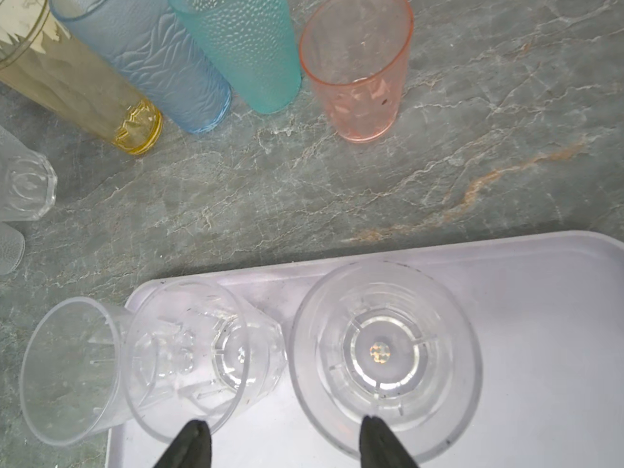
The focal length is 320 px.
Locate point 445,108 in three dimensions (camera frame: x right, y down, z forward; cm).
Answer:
(10.5, -9.3, 27.3)

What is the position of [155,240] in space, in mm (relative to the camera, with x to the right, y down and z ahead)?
(-159, 7, 311)

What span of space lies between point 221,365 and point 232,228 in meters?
0.113

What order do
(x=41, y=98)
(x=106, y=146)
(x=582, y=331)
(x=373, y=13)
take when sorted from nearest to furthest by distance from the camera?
(x=582, y=331), (x=373, y=13), (x=41, y=98), (x=106, y=146)

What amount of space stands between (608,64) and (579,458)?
24.4 cm

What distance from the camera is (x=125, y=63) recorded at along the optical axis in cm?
24.0

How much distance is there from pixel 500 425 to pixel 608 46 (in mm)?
257

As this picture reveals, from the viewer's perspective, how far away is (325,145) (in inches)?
11.49

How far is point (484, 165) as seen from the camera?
0.252 metres

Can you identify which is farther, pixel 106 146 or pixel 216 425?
pixel 106 146

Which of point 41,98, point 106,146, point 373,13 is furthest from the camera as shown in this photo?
point 106,146

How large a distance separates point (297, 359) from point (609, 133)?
0.252m

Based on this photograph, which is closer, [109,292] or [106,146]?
[109,292]

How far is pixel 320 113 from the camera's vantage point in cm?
30.4

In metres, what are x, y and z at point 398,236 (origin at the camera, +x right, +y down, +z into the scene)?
(0.064, 0.003, 0.253)

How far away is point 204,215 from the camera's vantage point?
304mm

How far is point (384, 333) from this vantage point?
233 millimetres

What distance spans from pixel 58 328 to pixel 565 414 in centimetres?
32.5

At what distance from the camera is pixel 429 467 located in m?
0.203

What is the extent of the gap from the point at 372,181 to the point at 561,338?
156 millimetres

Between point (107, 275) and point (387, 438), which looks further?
point (107, 275)

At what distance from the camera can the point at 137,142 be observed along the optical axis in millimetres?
335

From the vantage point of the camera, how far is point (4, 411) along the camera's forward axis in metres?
0.301
